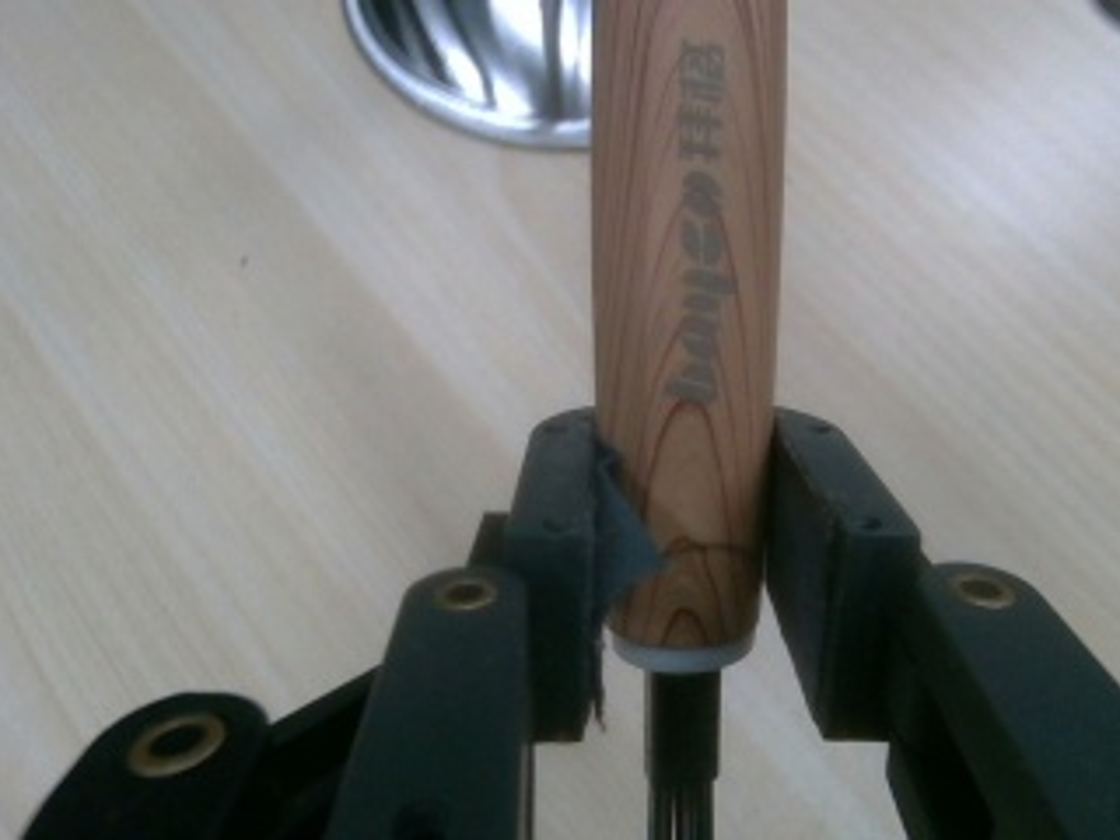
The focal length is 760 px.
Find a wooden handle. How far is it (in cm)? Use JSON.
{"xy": [687, 54], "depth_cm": 8.1}
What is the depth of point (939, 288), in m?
0.24
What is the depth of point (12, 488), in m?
0.19
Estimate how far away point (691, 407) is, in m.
0.09
